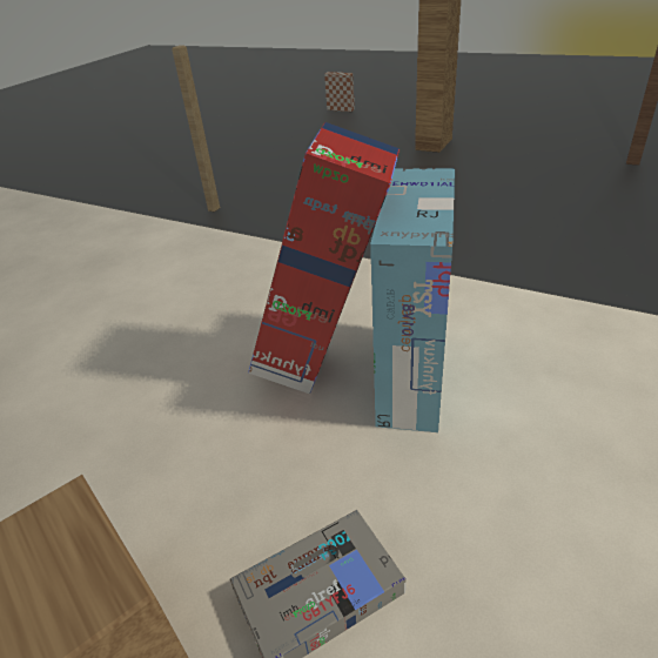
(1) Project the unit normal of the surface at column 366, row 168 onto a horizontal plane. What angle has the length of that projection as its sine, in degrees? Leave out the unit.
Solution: 19
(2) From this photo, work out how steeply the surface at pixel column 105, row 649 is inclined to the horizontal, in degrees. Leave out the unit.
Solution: 90
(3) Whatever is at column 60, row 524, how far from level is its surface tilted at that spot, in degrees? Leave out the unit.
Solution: 0
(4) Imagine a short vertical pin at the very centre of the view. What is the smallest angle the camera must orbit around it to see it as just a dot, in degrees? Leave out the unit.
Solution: 53
